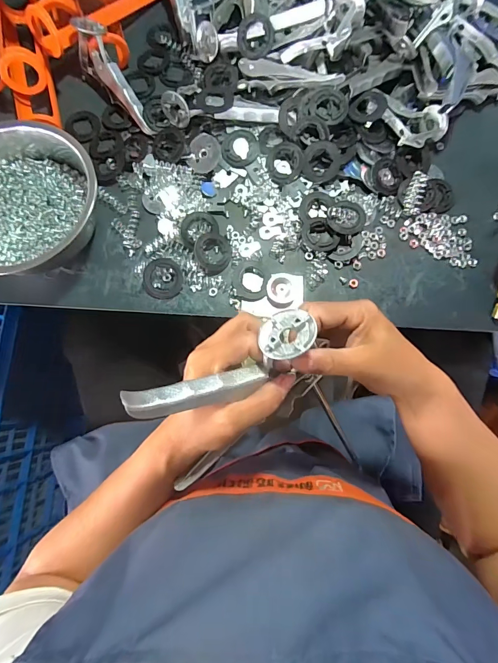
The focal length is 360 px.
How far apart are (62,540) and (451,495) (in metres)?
0.36

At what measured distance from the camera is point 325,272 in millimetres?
443

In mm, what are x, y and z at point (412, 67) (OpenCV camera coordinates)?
(217, -355, 466)

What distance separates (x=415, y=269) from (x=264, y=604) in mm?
388

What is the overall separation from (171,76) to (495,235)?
1.616ft

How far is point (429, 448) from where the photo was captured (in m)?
0.33

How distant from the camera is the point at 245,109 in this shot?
44.8cm

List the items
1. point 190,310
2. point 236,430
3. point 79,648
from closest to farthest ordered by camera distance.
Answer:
point 79,648 → point 236,430 → point 190,310

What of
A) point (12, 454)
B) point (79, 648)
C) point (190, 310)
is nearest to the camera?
point (79, 648)

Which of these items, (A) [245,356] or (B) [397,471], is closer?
(A) [245,356]

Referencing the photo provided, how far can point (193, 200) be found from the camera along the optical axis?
45.0 centimetres

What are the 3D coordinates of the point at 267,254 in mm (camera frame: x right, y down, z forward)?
(23, -99, 446)

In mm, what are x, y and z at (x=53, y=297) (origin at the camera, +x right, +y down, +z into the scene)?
(-237, -44, 422)

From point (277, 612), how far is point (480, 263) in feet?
1.44

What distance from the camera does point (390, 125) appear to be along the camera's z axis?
0.45 metres

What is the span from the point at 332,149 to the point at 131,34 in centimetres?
35.8

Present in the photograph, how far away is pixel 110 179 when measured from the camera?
1.493 ft

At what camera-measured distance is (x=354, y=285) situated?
44.0 cm

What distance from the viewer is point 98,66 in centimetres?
45.2

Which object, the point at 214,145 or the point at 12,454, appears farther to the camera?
the point at 12,454

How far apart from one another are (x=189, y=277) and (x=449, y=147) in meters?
0.43

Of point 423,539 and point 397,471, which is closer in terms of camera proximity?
point 423,539

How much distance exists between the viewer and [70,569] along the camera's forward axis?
310 millimetres
